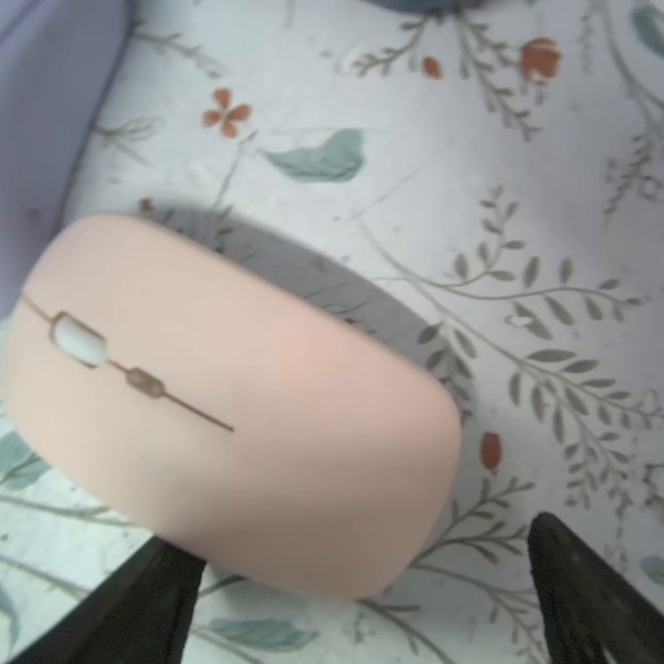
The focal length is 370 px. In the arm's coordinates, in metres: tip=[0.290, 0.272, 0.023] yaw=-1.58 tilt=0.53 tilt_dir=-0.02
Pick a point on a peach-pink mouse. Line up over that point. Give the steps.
Peach-pink mouse: at (221, 409)
Spot straight below the gripper: (368, 537)
Offset right in the image ≈ -0.032 m
Offset up in the image ≈ 0.032 m
Image right, in the arm's axes = (cos(yaw), sin(yaw)) = (cos(-1.58), sin(-1.58)) = (-0.009, -1.000)
Image up, in the arm's axes = (-sin(yaw), cos(yaw)) = (1.000, -0.009)
Move = offset right * image right + offset up * image up = -0.032 * (-0.009, -1.000) + 0.032 * (1.000, -0.009) = (0.032, 0.032) m
Goal = tip + move = (0.290, 0.272) + (0.032, 0.032) = (0.322, 0.304) m
Length of the move = sqrt(0.032^2 + 0.032^2) = 0.045 m
Lined up to begin with (within 0.02 m)? 0.045 >= 0.02, so no
